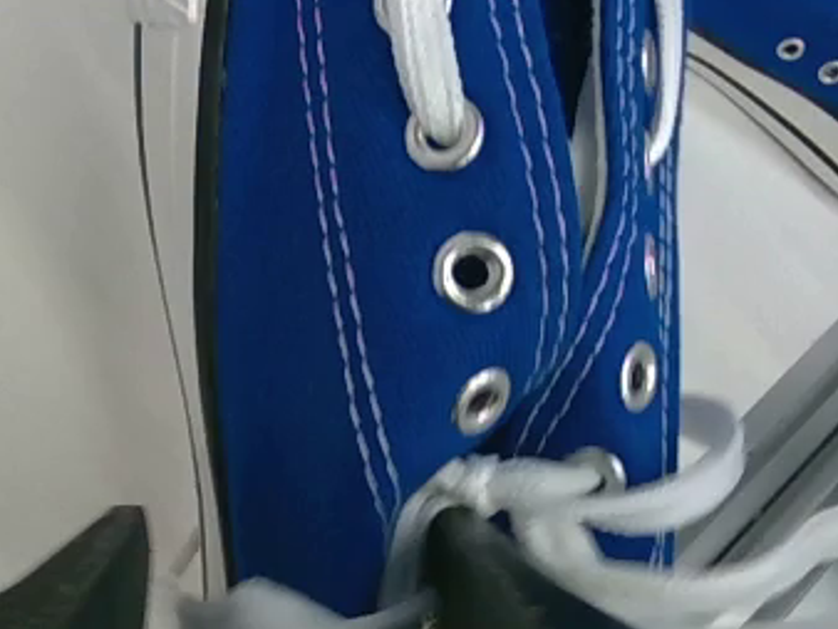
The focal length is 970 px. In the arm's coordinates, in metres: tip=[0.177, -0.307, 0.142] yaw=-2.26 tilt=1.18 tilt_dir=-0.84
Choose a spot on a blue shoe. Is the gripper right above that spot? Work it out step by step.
Blue shoe: at (412, 290)
Spot straight below the gripper: (286, 529)
Error right in the picture: about 0.006 m
Error up in the picture: about 0.027 m
Picture right, in the arm's axes = (cos(yaw), sin(yaw)) = (cos(-2.26), sin(-2.26)) = (-0.636, -0.772)
Picture up, in the arm's axes = (-sin(yaw), cos(yaw)) = (0.772, -0.636)
Move = error right * picture right + error up * picture up = 0.006 * (-0.636, -0.772) + 0.027 * (0.772, -0.636) = (0.017, -0.022) m
Target = tip + move = (0.177, -0.307) + (0.017, -0.022) = (0.194, -0.329) m
Length of the move = sqrt(0.017^2 + (-0.022)^2) = 0.028 m
Lined up (within 0.02 m)? 0.028 >= 0.02, so no
